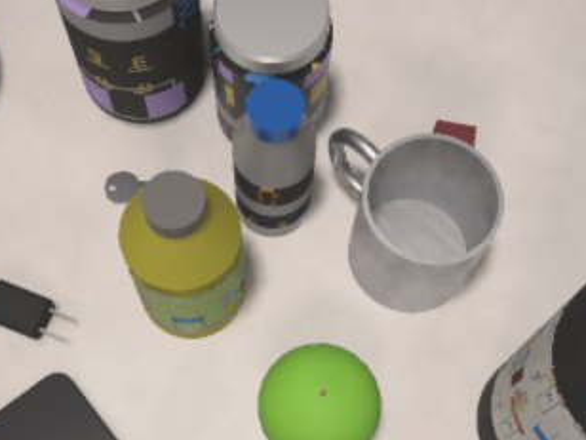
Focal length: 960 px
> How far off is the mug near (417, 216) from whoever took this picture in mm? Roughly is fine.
From the viewpoint of this photo, the mug near (417, 216) is 596 mm away.
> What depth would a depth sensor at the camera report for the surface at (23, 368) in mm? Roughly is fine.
From the lens, the surface at (23, 368) is about 557 mm away.
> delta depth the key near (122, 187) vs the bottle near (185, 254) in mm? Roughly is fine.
The key near (122, 187) is more remote from the camera than the bottle near (185, 254) by 133 mm.
